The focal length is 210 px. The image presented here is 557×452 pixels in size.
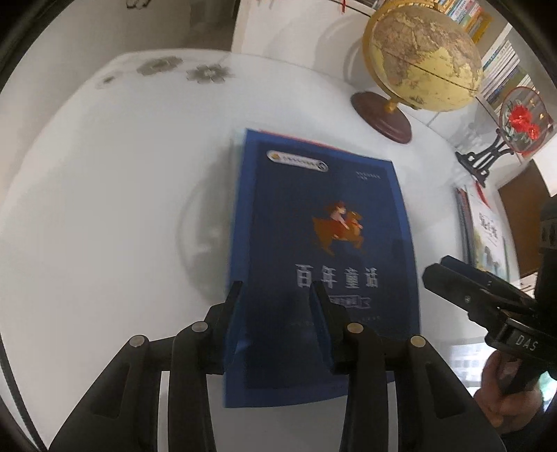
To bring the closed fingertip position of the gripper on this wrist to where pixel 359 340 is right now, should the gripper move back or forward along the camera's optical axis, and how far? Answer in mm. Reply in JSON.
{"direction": "back", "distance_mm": 65}

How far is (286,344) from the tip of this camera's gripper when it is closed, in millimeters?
38

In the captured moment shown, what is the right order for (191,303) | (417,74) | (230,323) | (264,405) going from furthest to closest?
(417,74)
(191,303)
(264,405)
(230,323)

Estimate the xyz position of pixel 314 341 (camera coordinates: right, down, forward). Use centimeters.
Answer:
(2.5, 7.3, 12.6)

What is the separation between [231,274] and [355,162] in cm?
16.2

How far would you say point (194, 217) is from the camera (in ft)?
0.560

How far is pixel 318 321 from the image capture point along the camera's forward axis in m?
0.088

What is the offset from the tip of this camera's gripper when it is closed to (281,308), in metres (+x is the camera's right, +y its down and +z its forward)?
(0.004, 0.014, 0.000)

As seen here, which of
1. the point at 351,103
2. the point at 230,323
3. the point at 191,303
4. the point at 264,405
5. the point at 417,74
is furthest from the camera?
the point at 351,103

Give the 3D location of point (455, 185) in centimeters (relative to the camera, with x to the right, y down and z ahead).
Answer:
(37.2, -9.5, 31.9)

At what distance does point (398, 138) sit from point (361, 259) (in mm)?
268

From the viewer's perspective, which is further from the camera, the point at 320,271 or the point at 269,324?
the point at 320,271

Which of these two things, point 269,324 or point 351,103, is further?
point 351,103

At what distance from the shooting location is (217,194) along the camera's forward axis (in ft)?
0.604

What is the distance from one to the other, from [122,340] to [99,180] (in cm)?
15.5

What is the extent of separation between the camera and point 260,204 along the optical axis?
155 millimetres

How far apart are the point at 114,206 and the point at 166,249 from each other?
0.072 meters

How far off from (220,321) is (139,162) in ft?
0.605

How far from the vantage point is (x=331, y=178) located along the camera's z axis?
7.19 inches

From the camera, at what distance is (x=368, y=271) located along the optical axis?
0.155 meters

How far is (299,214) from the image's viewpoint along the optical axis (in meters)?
0.160

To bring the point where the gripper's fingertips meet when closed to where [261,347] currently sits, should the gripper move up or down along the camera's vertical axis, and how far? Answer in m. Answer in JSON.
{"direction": "down", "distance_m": 0.037}

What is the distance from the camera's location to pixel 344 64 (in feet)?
1.028

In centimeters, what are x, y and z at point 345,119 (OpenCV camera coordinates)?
(10.7, -17.1, 28.3)

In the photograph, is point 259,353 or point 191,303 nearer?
point 259,353

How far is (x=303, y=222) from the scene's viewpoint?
0.159 meters

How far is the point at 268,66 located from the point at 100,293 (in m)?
0.417
